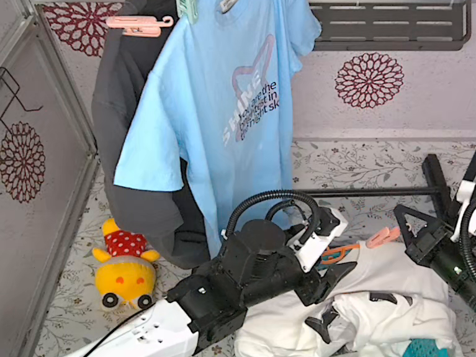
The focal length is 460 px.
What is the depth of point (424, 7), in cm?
99.0
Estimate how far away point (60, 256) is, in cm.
105.2
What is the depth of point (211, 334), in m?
0.55
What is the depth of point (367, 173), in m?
1.17
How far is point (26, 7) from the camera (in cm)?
94.6
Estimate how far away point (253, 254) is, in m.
0.55
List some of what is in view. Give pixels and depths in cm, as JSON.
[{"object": "white t-shirt black print", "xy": [390, 297], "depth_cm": 79.7}, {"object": "dark grey t-shirt", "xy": [167, 230], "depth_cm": 73.3}, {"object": "yellow plush toy", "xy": [125, 272], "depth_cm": 90.3}]
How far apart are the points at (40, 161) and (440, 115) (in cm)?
99.0
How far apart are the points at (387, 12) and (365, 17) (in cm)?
4.7
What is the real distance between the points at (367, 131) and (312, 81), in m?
0.23
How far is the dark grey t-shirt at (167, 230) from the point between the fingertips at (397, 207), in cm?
36.7
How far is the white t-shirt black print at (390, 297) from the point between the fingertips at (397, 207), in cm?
17.1
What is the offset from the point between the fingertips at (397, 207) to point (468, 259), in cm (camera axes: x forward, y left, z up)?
-18.5, -4.1, -5.3
